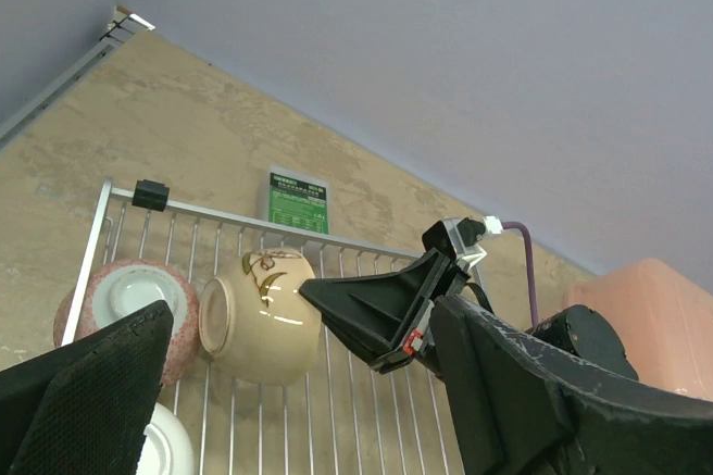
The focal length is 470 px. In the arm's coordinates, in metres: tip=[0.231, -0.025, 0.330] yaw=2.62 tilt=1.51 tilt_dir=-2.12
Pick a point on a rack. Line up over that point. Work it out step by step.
Rack: at (351, 426)
Spot straight below the gripper: (172, 458)
Offset right in the picture ≈ 0.185 m
Offset up in the picture ≈ 0.066 m
Picture right, in the arm's axes = (cos(yaw), sin(yaw)) = (cos(2.62), sin(2.62)) = (-0.867, 0.498)
Picture up, in the arm's axes = (-sin(yaw), cos(yaw)) = (-0.498, -0.867)
Move = offset right * picture right + offset up * picture up = 0.185 * (-0.867, 0.498) + 0.066 * (-0.498, -0.867) = (-0.193, 0.035) m
Goal = tip + move = (0.231, -0.025) + (-0.193, 0.035) = (0.038, 0.010) m
Length of the move = sqrt((-0.193)^2 + 0.035^2) = 0.196 m
Lined up before the move (within 0.02 m)? 0.196 >= 0.02, so no
